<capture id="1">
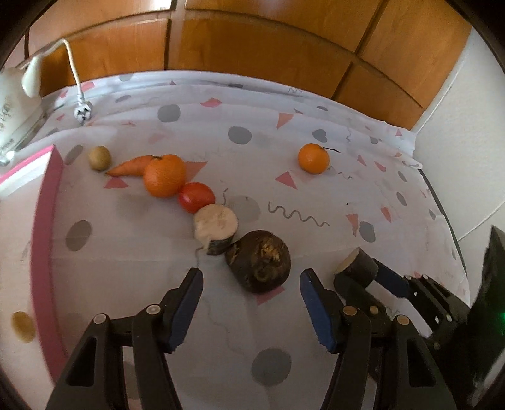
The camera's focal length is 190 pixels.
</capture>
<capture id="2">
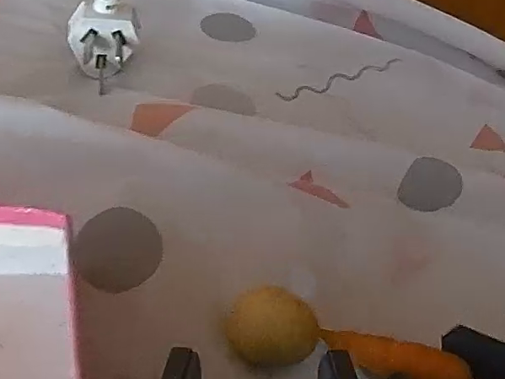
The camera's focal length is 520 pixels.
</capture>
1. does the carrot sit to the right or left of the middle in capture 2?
right
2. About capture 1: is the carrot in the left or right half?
left
